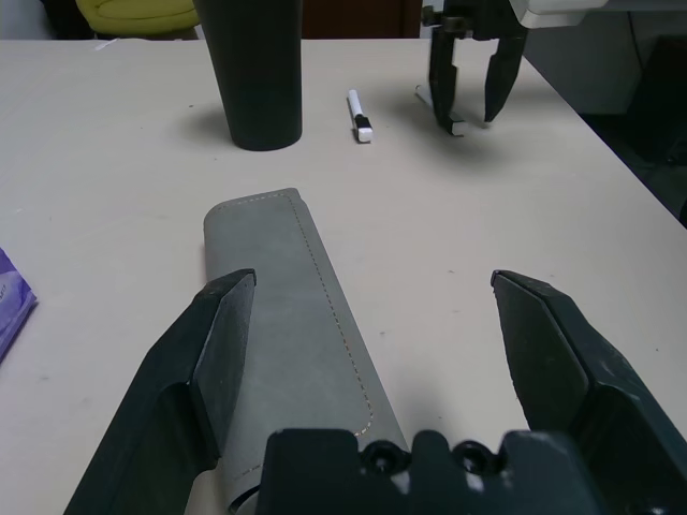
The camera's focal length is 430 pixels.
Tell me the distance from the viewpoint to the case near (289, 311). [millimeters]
169 mm.
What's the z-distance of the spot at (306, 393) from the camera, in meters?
0.142 m.
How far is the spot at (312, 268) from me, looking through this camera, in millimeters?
190 mm.
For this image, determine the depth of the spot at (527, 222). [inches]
10.2 in.
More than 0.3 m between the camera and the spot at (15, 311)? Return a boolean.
False
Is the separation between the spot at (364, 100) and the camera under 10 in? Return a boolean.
False
